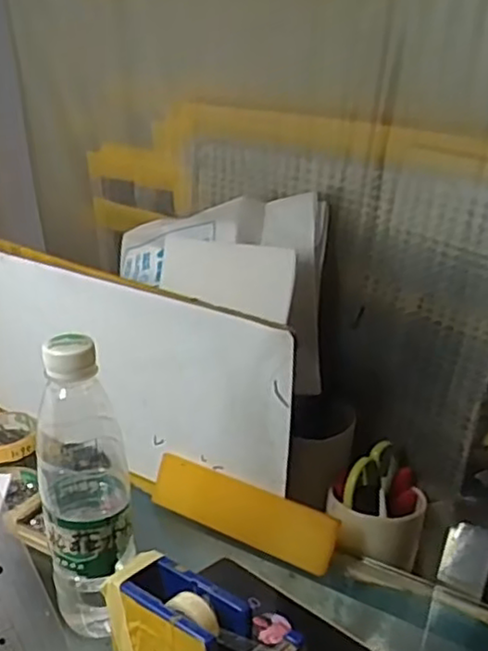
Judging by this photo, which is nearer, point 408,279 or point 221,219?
point 408,279

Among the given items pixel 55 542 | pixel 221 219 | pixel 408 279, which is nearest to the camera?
pixel 55 542

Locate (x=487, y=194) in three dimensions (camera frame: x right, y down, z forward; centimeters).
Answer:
(17.2, -8.5, 55.4)

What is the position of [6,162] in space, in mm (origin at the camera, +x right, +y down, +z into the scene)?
(-334, -217, 997)

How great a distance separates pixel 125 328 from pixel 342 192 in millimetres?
222

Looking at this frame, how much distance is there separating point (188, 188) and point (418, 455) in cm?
36.2

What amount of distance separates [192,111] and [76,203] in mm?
238

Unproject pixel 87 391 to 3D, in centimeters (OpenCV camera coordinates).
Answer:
(-10.2, 4.3, 43.8)

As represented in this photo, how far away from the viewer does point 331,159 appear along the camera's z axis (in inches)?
25.49

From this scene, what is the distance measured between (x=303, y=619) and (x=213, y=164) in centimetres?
45.3

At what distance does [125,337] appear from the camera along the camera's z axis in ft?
2.12

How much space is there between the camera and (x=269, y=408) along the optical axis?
566mm

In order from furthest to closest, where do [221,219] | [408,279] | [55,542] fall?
[221,219], [408,279], [55,542]

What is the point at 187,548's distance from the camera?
2.160 ft

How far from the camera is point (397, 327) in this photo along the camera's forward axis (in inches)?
24.94

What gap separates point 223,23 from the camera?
2.264ft

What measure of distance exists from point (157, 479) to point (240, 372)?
167 mm

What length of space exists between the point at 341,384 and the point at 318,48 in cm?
28.1

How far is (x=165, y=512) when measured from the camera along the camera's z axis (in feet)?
2.17

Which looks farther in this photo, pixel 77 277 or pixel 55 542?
pixel 77 277

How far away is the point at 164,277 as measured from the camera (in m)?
0.69

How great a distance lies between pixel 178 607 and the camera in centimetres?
39.9
